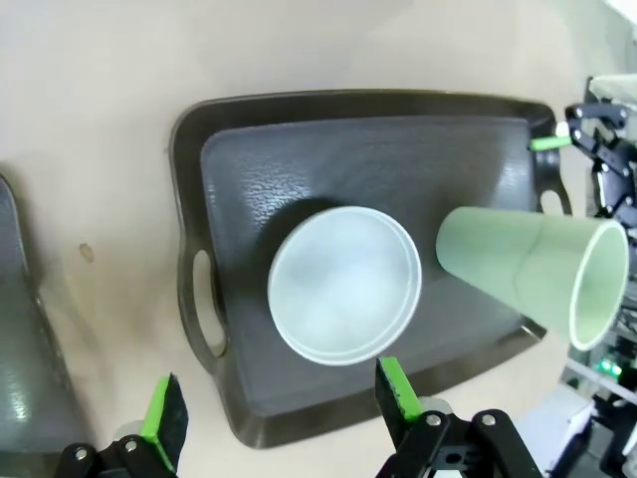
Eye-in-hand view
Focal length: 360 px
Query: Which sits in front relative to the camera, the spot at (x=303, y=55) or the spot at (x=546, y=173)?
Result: The spot at (x=303, y=55).
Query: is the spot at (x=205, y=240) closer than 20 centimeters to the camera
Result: No.
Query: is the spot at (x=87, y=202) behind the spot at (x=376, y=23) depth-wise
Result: No.
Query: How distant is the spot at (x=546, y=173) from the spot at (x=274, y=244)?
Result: 32 centimeters.
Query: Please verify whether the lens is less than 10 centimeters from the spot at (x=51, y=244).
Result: No.
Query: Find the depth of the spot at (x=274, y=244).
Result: 28 centimeters.
